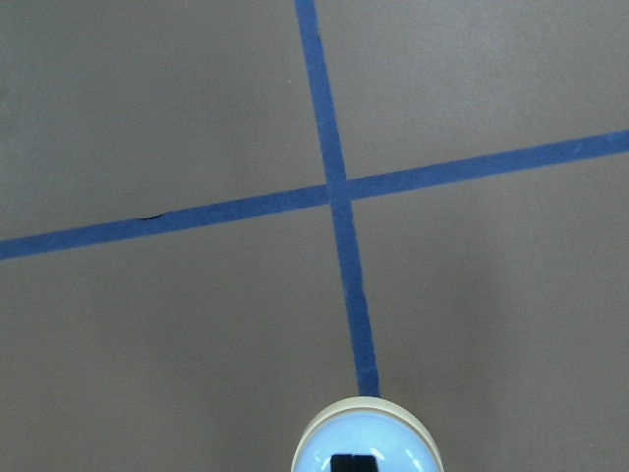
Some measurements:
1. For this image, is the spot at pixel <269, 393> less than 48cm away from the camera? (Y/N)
Y
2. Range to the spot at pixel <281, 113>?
Relative to the camera, the spot at pixel <281, 113> sits at a depth of 22.7cm.
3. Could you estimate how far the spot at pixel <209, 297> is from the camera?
Along the camera's viewing axis, the spot at pixel <209, 297> is 22.3cm out.
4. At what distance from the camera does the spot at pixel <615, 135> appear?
Looking through the camera, the spot at pixel <615, 135> is about 20.4cm away.
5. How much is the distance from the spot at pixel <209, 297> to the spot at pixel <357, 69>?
The estimated distance from the spot at pixel <357, 69> to the spot at pixel <209, 297> is 13.4cm.
